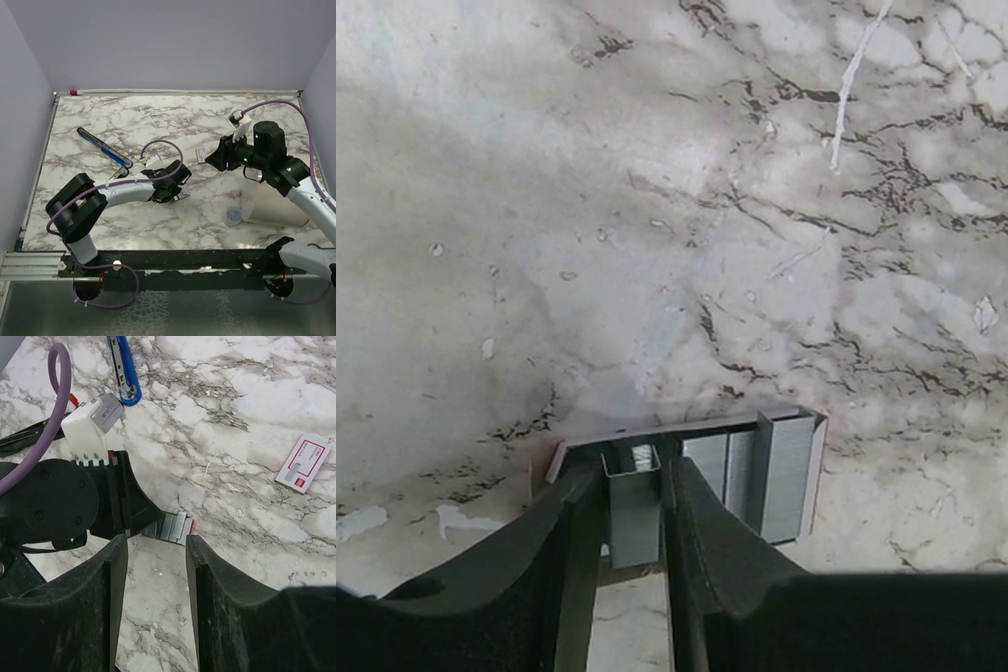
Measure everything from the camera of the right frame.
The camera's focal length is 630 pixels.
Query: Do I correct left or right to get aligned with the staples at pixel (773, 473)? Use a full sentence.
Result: From the hand's current position, the staples at pixel (773, 473) is to the right.
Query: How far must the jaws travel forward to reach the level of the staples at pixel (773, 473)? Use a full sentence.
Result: Only counting the approach direction, the staples at pixel (773, 473) is forward of the fingertip plane by 0.9 cm.
